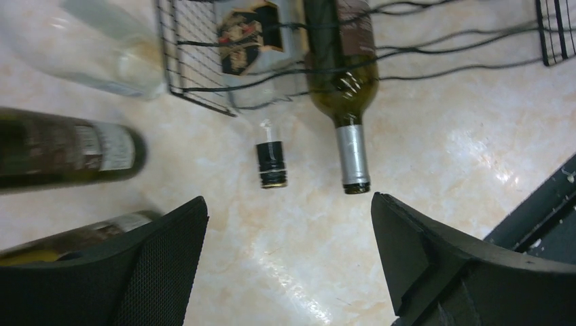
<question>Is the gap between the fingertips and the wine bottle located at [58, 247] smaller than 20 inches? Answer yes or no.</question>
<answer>yes</answer>
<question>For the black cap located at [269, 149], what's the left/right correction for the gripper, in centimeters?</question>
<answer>left 2.5 centimeters</answer>
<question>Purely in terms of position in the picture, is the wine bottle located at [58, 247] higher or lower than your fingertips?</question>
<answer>lower</answer>
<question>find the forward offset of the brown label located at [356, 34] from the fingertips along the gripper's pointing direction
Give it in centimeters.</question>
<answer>18.6 centimeters</answer>
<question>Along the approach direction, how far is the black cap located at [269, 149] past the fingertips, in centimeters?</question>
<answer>12.5 centimeters</answer>
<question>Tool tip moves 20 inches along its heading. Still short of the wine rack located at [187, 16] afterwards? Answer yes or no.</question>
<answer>no</answer>
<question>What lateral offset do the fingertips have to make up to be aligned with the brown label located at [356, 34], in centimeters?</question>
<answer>right 5.9 centimeters</answer>
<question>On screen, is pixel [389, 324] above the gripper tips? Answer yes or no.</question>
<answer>no</answer>
